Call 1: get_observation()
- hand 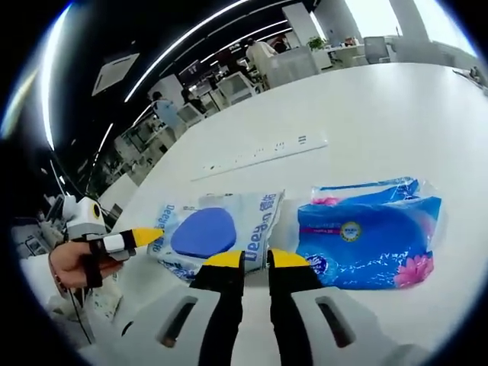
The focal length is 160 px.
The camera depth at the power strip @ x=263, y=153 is 293 mm.
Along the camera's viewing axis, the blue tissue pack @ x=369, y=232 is 101 mm out.
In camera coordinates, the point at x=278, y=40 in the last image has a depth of 3883 mm.
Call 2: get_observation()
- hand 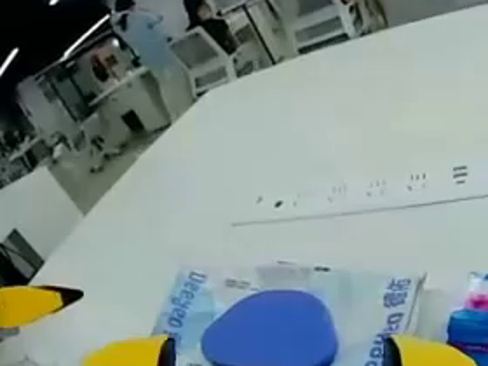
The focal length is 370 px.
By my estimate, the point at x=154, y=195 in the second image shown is 627 mm from the camera.
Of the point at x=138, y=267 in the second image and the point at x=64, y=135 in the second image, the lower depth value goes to the point at x=138, y=267 in the second image.
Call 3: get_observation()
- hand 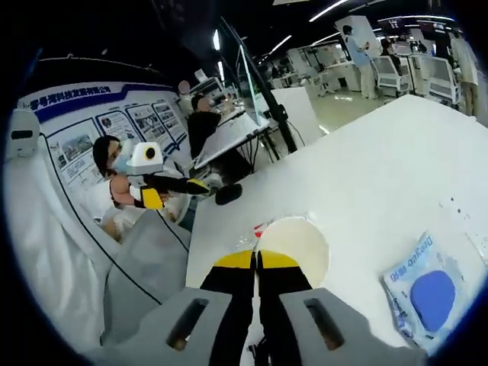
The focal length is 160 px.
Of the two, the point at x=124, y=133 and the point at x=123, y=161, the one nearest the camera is the point at x=123, y=161.
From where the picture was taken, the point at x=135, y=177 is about 245 mm away.
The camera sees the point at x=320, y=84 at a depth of 3707 mm.
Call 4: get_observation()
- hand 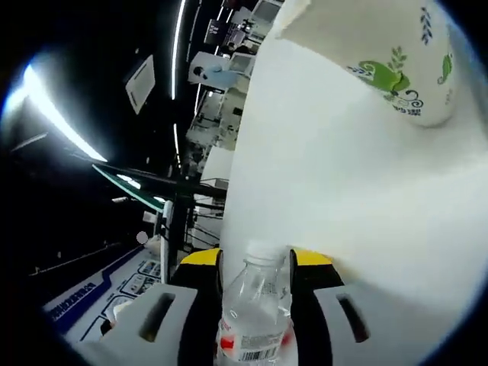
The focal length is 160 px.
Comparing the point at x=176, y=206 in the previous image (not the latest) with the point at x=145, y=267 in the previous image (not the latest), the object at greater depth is the point at x=176, y=206 in the previous image (not the latest).
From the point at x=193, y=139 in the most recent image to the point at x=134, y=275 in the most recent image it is 4272 mm.
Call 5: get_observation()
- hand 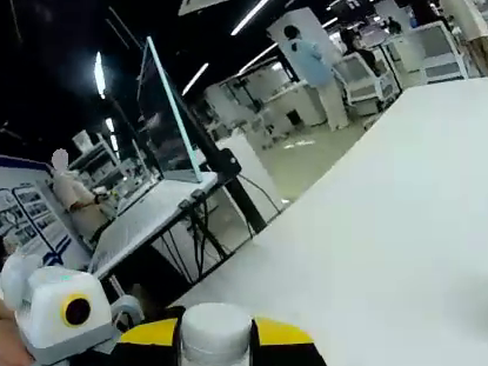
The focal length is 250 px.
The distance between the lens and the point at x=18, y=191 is 2449 mm.
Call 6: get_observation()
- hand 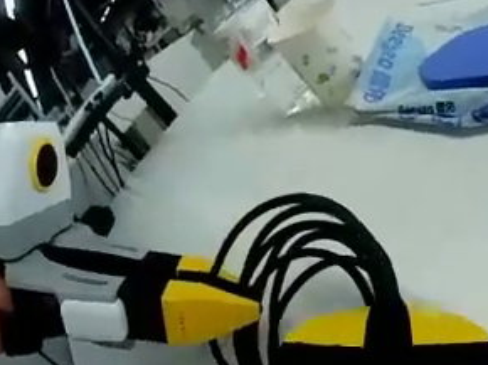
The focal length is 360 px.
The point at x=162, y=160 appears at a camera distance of 559 mm.
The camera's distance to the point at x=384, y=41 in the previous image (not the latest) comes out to 2390 mm.
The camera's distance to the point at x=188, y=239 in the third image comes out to 439 mm.
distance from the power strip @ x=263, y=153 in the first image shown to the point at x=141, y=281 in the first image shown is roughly 330 mm
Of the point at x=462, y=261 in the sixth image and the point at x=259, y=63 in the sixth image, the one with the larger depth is the point at x=259, y=63 in the sixth image.
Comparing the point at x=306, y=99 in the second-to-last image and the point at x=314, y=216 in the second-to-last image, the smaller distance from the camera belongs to the point at x=314, y=216 in the second-to-last image.
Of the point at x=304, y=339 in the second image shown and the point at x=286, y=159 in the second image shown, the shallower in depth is the point at x=304, y=339 in the second image shown.
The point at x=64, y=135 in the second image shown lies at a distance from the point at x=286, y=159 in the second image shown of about 5010 mm.
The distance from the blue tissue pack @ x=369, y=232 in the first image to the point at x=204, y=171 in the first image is 332 mm.
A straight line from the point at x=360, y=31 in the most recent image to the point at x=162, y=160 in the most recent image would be 353 mm long.
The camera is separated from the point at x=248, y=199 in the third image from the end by 275 mm.
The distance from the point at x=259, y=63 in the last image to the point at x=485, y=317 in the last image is 273 mm.
